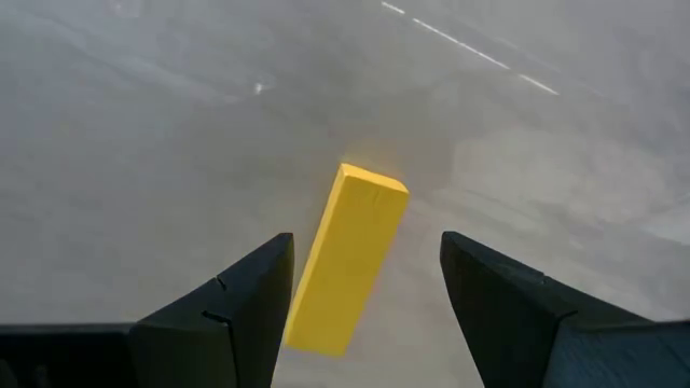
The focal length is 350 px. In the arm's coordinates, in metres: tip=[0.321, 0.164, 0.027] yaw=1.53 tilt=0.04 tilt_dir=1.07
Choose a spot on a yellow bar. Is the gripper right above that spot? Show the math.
Yellow bar: at (347, 259)
Spot straight below the gripper: (372, 231)
Error right in the picture ≈ -0.009 m
Error up in the picture ≈ -0.010 m
Picture right, in the arm's axes = (cos(yaw), sin(yaw)) = (cos(1.53), sin(1.53)) = (0.041, 0.999)
Picture up, in the arm's axes = (-sin(yaw), cos(yaw)) = (-0.999, 0.041)
Move = error right × picture right + error up × picture up = -0.009 × (0.041, 0.999) + (-0.010) × (-0.999, 0.041) = (0.010, -0.009) m
Target = tip + move = (0.321, 0.164) + (0.010, -0.009) = (0.331, 0.155) m
Length of the move = √(0.010² + (-0.009)²) = 0.013 m
Lined up (within 0.02 m)? 0.013 < 0.02, so yes
